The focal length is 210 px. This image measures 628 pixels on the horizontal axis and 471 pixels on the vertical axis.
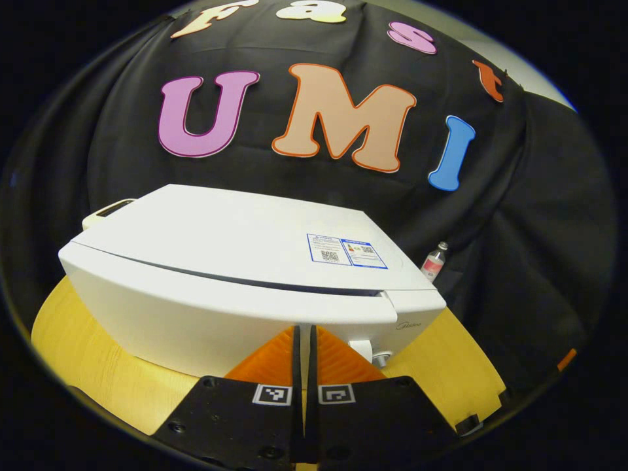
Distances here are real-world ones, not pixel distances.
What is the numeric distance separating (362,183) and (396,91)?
12.75 inches

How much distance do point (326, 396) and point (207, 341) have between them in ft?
0.413

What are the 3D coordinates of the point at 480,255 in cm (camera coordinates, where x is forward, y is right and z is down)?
(67.4, 70.6, 8.9)

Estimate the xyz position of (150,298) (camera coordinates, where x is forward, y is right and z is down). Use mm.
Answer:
(111, -119, 52)

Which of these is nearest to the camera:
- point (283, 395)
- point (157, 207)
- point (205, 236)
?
point (283, 395)

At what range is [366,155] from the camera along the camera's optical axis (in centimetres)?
49.4

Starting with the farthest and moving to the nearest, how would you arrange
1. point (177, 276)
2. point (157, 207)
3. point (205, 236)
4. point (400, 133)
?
point (400, 133) → point (157, 207) → point (205, 236) → point (177, 276)

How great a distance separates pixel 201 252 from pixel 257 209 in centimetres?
13.8

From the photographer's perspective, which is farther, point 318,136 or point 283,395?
point 318,136

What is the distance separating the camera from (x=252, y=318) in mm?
125

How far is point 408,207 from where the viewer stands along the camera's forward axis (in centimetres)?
57.9

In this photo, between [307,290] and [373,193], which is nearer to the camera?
[307,290]

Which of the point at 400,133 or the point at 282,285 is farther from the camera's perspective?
the point at 400,133

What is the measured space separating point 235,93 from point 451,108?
62.7 cm

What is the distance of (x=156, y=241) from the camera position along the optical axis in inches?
6.11

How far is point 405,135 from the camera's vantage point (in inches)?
18.41

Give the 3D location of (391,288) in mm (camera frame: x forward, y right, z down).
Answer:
(176, 71, 54)

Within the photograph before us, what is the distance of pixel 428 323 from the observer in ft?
0.572

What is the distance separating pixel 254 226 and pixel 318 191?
34.0 centimetres

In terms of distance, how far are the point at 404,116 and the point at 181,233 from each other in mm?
584

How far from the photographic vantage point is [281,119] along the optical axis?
44.0 centimetres

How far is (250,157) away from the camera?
1.603 ft

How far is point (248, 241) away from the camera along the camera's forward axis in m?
0.199
